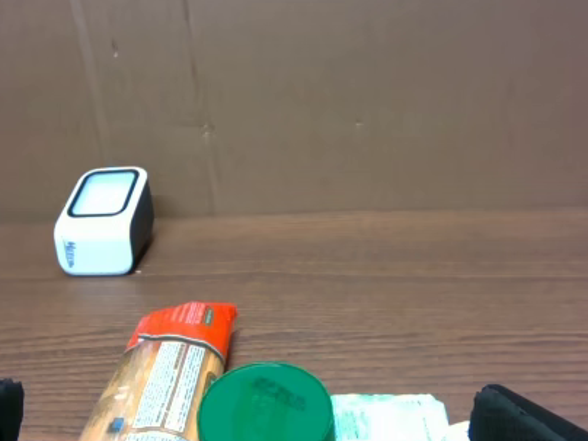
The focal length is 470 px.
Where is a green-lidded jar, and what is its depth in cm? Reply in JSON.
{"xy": [267, 427], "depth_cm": 21.3}
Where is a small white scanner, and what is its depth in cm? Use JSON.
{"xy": [104, 223], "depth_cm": 51.1}
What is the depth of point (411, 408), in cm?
28.1
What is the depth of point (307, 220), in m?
0.60
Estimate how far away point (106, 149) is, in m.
0.64
